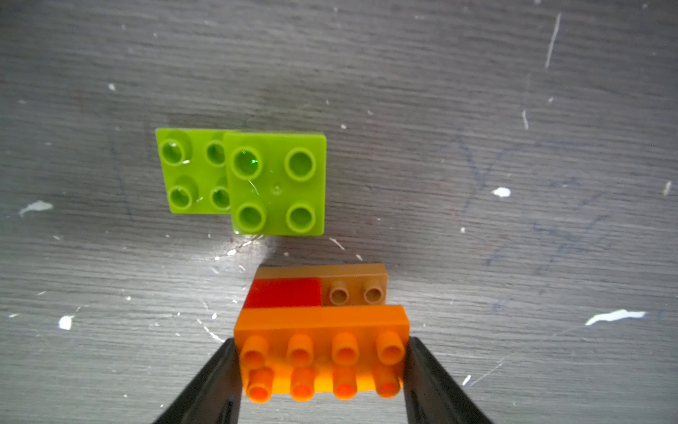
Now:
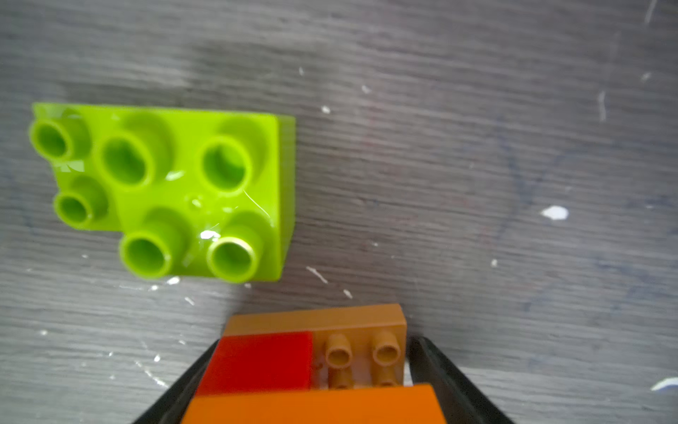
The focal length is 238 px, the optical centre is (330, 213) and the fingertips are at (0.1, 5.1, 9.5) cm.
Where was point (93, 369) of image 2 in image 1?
[163, 327]
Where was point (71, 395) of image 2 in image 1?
[143, 351]
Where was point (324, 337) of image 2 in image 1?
[329, 282]
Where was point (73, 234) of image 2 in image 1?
[160, 219]
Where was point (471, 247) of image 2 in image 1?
[446, 219]
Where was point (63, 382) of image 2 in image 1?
[138, 340]
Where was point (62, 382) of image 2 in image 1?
[137, 340]
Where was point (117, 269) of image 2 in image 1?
[191, 245]
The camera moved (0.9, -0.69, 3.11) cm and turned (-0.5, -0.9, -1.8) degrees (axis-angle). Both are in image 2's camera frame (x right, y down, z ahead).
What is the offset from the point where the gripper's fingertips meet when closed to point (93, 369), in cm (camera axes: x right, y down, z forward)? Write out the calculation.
In image 1: (163, 327)
Lens distortion: small
Without the rotation = (163, 327) rotated by (0.5, 0.9, 1.8) degrees = (166, 318)
Shift in x = 166 − 93 = 73 px
Pixels from centre = 166 − 330 = -164 px
Depth = (focal length × move right − pixels from centre × move ahead) / shift = (238 × 0.9 − (-164) × 3.11) / 73 = (214.2 − (-510.04)) / 73 = 724.24 / 73 = 9.9 cm
Right of the camera ≈ -9.9 cm
Down from the camera ≈ 6.1 cm
Offset = (right, down, depth) − fingertips = (-9.9, 6.1, 9.9) − (0.1, 5.1, 9.5) = (-10.0, 1.0, 0.4) cm
Between the fingers? no
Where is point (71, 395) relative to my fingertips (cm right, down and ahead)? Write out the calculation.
In image 1: (143, 351)
Lens distortion: small
Without the rotation = (143, 351) rotated by (0.5, 0.9, 1.8) degrees = (146, 341)
Shift in x = 146 − 71 = 75 px
Pixels from centre = 146 − 330 = -184 px
Depth = (focal length × move right − pixels from centre × move ahead) / shift = (238 × 0.9 − (-184) × 3.11) / 75 = (214.2 − (-572.24)) / 75 = 786.44 / 75 = 10.5 cm
Right of the camera ≈ -11.5 cm
Down from the camera ≈ 7.6 cm
Offset = (right, down, depth) − fingertips = (-11.5, 7.6, 10.5) − (0.1, 5.1, 9.5) = (-11.6, 2.5, 1.0) cm
Between the fingers? no
